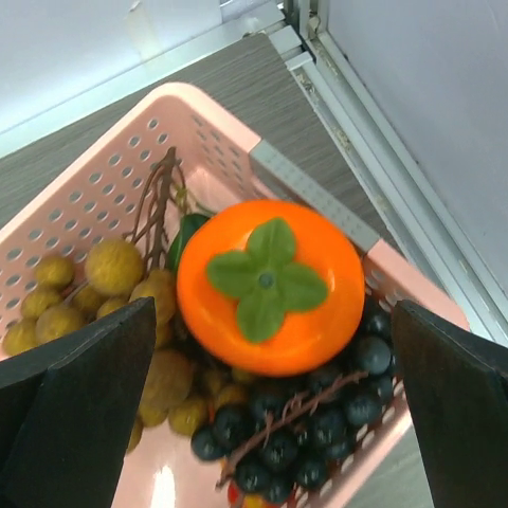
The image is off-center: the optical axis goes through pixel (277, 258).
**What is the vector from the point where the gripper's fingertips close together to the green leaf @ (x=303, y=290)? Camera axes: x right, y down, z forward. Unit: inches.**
(0.5, -0.2, 0.7)

